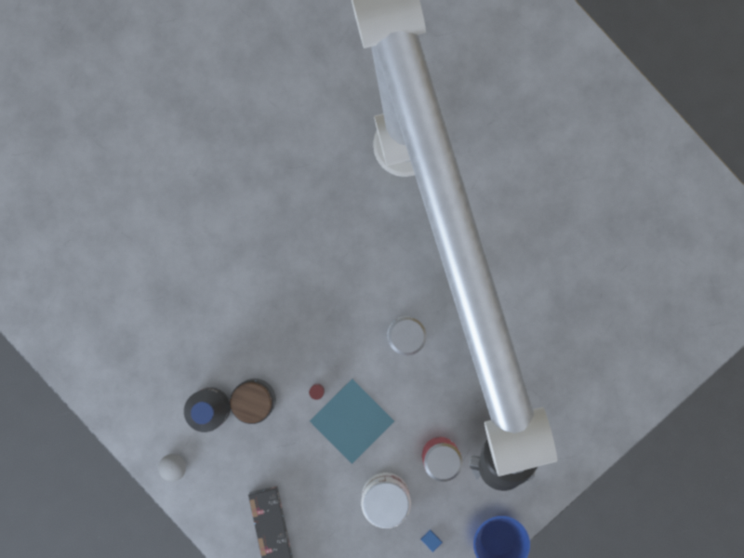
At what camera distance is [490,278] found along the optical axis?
2382 mm

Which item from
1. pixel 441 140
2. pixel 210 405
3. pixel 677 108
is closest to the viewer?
pixel 441 140

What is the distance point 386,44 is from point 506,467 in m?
0.539

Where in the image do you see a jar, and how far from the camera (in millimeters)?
[252,401], 2748 millimeters

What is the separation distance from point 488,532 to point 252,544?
0.340m

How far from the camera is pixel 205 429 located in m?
2.737

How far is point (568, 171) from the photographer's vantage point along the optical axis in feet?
9.353

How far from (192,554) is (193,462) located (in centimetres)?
68.8

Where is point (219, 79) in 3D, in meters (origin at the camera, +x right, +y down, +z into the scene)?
(-0.219, -0.288, 2.852)

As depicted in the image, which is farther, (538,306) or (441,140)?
(538,306)

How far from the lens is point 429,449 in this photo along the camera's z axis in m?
2.717

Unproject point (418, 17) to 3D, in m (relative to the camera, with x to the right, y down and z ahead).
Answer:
(0.054, -0.303, 2.285)

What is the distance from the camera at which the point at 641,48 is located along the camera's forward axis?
3503 mm

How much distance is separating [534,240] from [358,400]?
0.342m

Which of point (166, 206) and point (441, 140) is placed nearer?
point (441, 140)

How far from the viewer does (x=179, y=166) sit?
2851 mm

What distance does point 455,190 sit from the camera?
234.4 centimetres

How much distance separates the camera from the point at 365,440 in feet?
9.331
